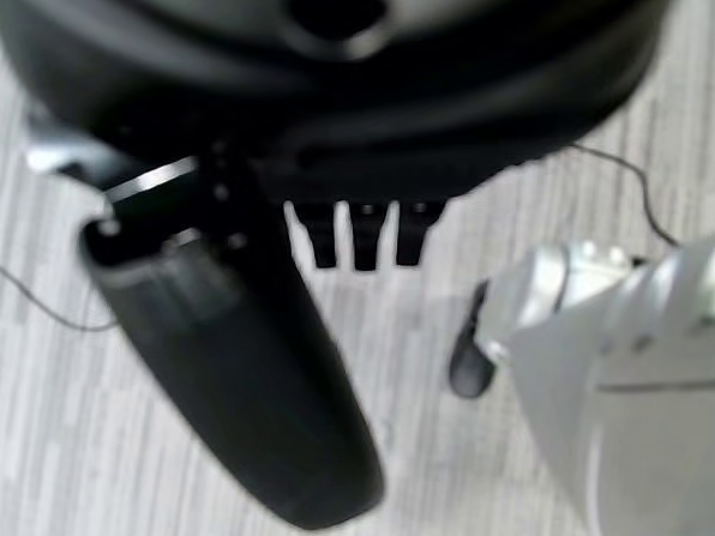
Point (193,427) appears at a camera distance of 0.061 m.
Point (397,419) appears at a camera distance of 0.615 m.
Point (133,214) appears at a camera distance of 0.055 m.
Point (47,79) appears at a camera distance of 0.044 m.
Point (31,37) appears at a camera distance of 0.040 m.
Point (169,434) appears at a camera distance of 0.722 m.
